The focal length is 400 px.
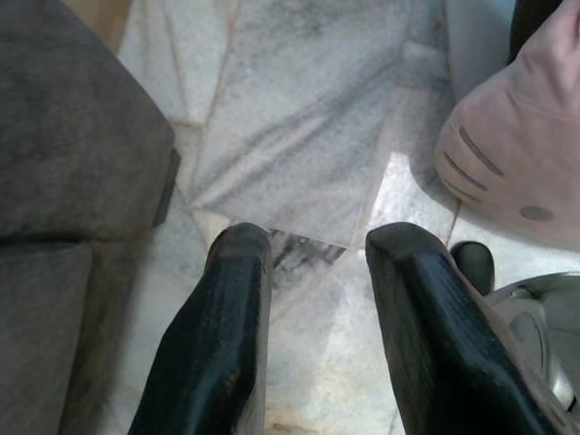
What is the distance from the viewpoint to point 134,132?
47.2cm

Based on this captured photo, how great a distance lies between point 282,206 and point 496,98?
341 mm

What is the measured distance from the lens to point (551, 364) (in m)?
0.341

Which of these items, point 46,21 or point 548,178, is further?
point 548,178

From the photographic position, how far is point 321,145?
62.6cm

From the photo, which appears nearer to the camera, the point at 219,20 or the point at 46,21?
the point at 46,21

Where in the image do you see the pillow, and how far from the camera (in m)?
(531,146), 0.374 m

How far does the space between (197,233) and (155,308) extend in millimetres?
144

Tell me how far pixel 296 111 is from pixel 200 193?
0.205m

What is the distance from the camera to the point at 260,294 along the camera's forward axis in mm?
70

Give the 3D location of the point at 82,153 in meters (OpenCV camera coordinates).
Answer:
(-0.209, -0.064, 0.395)

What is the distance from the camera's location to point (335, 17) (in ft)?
2.063

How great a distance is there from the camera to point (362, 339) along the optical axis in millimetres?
615

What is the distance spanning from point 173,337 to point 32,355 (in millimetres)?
387

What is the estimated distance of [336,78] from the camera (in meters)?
0.626

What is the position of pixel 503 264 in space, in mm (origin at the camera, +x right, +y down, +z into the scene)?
(321, 70, 589)

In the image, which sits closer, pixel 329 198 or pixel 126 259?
pixel 126 259

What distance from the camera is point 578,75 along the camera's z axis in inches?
12.32
